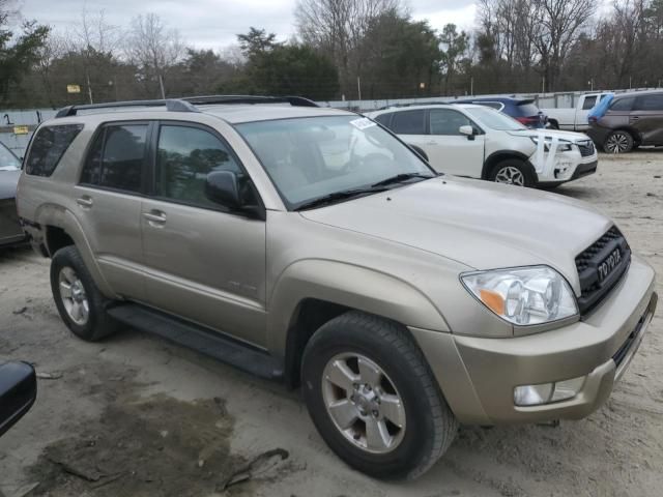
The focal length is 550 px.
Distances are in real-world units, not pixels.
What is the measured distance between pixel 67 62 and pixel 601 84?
41865 mm

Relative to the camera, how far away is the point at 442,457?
9.49 feet

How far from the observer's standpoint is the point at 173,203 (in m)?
3.44

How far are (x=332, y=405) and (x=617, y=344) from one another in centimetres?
134

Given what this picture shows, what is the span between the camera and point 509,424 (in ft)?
7.64

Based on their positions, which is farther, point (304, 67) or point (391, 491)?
point (304, 67)

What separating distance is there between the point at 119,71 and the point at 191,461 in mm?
29230

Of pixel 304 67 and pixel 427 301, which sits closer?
pixel 427 301

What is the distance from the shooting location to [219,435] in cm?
317

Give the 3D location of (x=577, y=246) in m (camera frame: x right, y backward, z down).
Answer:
(1.17, -2.61, -0.01)

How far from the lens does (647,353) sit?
3.76 m

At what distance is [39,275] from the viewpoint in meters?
6.60

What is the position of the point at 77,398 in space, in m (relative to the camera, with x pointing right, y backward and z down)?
(-1.71, -3.70, 1.01)

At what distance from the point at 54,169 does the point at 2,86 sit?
26087mm

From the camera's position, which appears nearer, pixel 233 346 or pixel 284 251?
pixel 284 251

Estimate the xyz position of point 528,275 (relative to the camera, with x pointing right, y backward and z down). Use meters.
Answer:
(0.83, -2.32, 0.12)

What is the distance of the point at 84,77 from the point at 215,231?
84.5 ft

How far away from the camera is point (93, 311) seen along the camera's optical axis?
4.35 m

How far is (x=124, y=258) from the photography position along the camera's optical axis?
384 cm

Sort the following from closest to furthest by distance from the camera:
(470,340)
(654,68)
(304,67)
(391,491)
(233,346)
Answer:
(470,340) < (391,491) < (233,346) < (304,67) < (654,68)

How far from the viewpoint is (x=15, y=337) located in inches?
189

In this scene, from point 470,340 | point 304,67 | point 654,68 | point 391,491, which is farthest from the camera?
point 654,68

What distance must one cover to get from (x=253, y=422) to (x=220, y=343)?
513 millimetres
